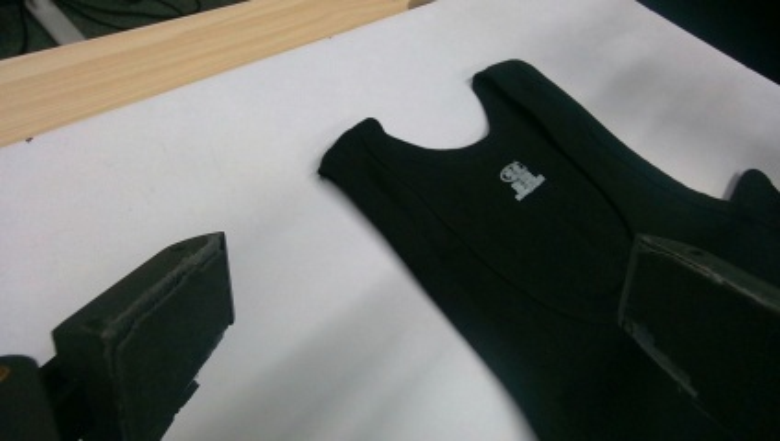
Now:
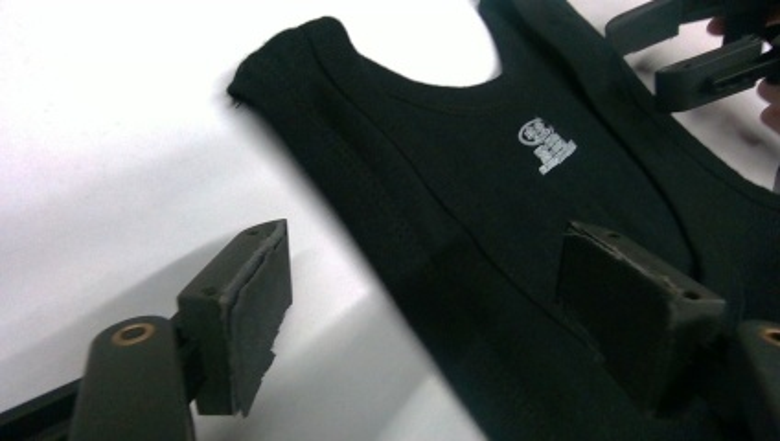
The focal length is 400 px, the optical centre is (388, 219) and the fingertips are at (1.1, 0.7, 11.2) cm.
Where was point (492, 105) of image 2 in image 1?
[481, 157]
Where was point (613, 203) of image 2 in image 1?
[572, 215]
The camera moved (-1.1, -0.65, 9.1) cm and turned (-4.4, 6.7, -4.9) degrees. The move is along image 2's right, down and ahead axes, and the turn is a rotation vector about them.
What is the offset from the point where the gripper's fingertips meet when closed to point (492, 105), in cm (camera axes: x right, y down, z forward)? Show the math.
Same point in image 1: (481, 157)
Lens distortion: small
With the camera's turn undone = (481, 157) rotated by (4.4, -6.7, 4.9) degrees = (440, 133)
Disparity in x = 440 − 492 = -52 px
Pixels from centre = 440 − 388 = 52 px
Depth = (focal length × move right − pixels from centre × move ahead) ÷ disparity = (400 × (-1.1) − 52 × 9.1) ÷ (-52) = (-440 − 473.2) ÷ (-52) = -913.2 ÷ (-52) = 17.6 cm
Right of the camera = (x − centre x) × depth ÷ focal length = (492 − 388) × 17.6 ÷ 400 = 4.6 cm
Down from the camera = (y − centre y) × depth ÷ focal length = (105 − 219) × 17.6 ÷ 400 = -5.0 cm
From the fingertips = (right, down, depth) − fingertips = (4.6, -5.0, 17.6) − (1.1, 0.7, 11.2) = (3.5, -5.7, 6.4) cm
Between the fingers? no
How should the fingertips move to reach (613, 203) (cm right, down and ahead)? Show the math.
Same point in image 1: (572, 215)
Lens distortion: small
With the camera's turn undone = (572, 215) rotated by (4.4, -6.7, 4.9) degrees = (519, 198)
Disparity in x = 519 − 613 = -94 px
Pixels from centre = 519 − 388 = 131 px
Depth = (focal length × move right − pixels from centre × move ahead) ÷ disparity = (400 × (-1.1) − 131 × 9.1) ÷ (-94) = (-440 − 1192.1) ÷ (-94) = -1632.1 ÷ (-94) = 17.4 cm
Right of the camera = (x − centre x) × depth ÷ focal length = (613 − 388) × 17.4 ÷ 400 = 9.8 cm
Down from the camera = (y − centre y) × depth ÷ focal length = (203 − 219) × 17.4 ÷ 400 = -0.7 cm
From the fingertips = (right, down, depth) − fingertips = (9.8, -0.7, 17.4) − (1.1, 0.7, 11.2) = (8.7, -1.4, 6.2) cm
Between the fingers? no
